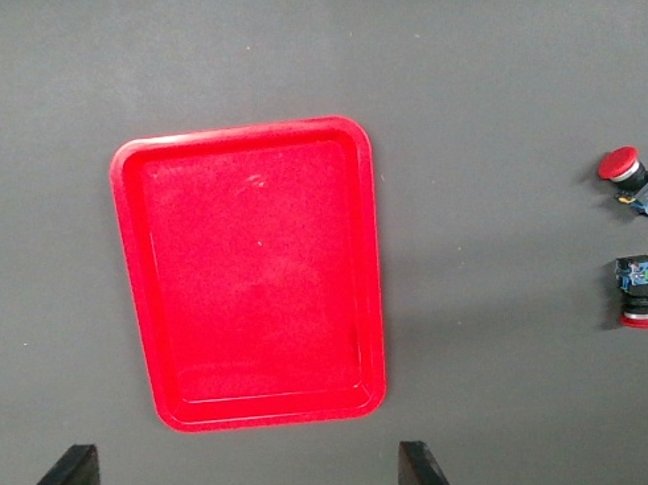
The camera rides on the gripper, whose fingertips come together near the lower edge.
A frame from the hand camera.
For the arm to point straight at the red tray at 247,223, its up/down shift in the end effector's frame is 9.2 centimeters up.
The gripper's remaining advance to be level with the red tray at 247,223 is 40.0 centimeters.
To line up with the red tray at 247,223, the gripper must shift left.
